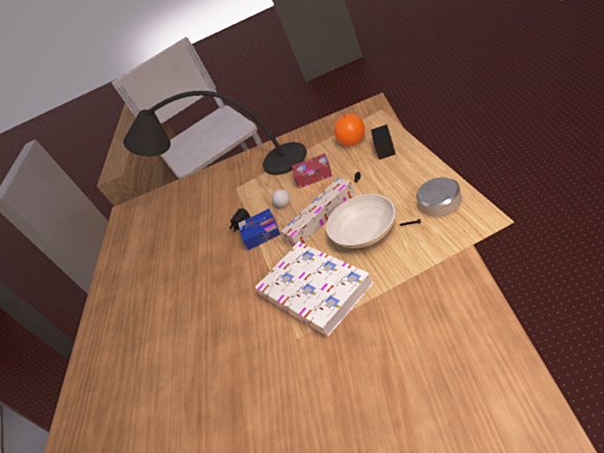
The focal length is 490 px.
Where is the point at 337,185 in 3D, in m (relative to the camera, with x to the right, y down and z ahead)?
(0.080, -0.093, 1.106)

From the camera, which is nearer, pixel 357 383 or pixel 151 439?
pixel 357 383

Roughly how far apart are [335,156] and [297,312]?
0.499 metres

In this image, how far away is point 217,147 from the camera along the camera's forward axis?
2303 millimetres

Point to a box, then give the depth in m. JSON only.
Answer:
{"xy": [259, 229], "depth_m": 1.111}

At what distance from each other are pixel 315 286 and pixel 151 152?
624mm

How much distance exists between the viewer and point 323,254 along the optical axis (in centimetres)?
97.9

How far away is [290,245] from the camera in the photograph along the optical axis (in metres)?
1.081

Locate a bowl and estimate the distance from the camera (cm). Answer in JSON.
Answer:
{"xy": [361, 221], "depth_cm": 104.3}

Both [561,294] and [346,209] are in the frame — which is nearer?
[346,209]

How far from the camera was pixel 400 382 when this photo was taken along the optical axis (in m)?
0.757

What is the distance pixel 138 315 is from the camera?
1.110 meters

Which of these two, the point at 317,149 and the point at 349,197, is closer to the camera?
the point at 349,197

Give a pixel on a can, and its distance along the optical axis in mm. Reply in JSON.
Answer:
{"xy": [439, 197], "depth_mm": 960}

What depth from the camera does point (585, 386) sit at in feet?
4.628

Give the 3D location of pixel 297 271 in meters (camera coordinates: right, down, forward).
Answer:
(-0.009, 0.090, 0.973)

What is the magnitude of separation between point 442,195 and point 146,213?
854mm

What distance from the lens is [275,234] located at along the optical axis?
1.115m

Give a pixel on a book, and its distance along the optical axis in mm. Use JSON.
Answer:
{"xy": [314, 287], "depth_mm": 927}

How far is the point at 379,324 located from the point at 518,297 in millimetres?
1045

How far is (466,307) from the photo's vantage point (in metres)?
0.808
